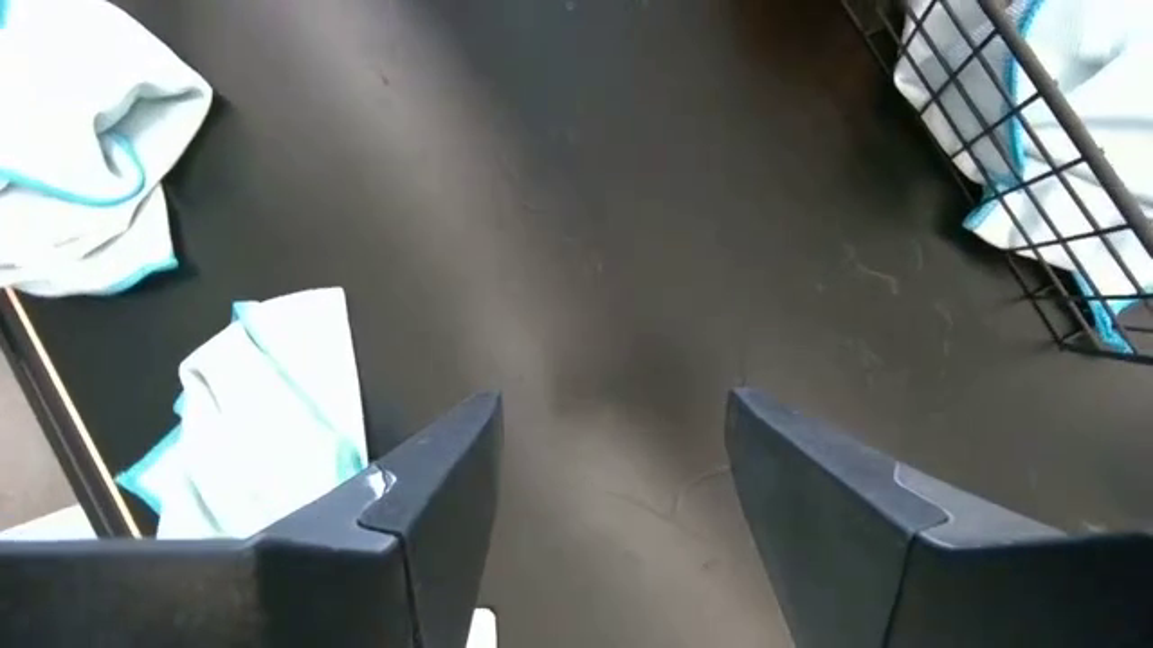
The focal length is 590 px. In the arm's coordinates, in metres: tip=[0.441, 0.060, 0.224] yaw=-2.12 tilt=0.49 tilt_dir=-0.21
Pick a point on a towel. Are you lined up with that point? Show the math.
Towel: pixel (105, 99)
Going straight down, the gripper lands at: (663, 392)
Gap right in the image ≈ -0.312 m
Gap up in the image ≈ 0.168 m
Image right, in the arm's axes = (cos(yaw), sin(yaw)) = (cos(-2.12), sin(-2.12)) = (-0.522, -0.853)
Image up, in the arm's axes = (-sin(yaw), cos(yaw)) = (0.853, -0.522)
Move = gap right * image right + gap up * image up = -0.312 * (-0.522, -0.853) + 0.168 * (0.853, -0.522) = (0.306, 0.178) m
Goal = tip + move = (0.441, 0.060) + (0.306, 0.178) = (0.747, 0.238) m
Distance to move = sqrt(0.306^2 + 0.178^2) = 0.354 m
Lined up (within 0.02 m)? 0.354 >= 0.02, so no
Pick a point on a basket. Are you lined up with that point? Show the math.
Basket: pixel (1110, 333)
Going straight down, the gripper lands at: (663, 392)
Gap right in the image ≈ 0.227 m
Gap up in the image ≈ 0.030 m
Image right, in the arm's axes = (cos(yaw), sin(yaw)) = (cos(-2.12), sin(-2.12)) = (-0.522, -0.853)
Image up, in the arm's axes = (-sin(yaw), cos(yaw)) = (0.853, -0.522)
Move = gap right * image right + gap up * image up = 0.227 * (-0.522, -0.853) + 0.030 * (0.853, -0.522) = (-0.093, -0.209) m
Goal = tip + move = (0.441, 0.060) + (-0.093, -0.209) = (0.348, -0.149) m
Distance to move = sqrt((-0.093)^2 + (-0.209)^2) = 0.229 m
Lined up (within 0.02 m)? 0.229 >= 0.02, so no
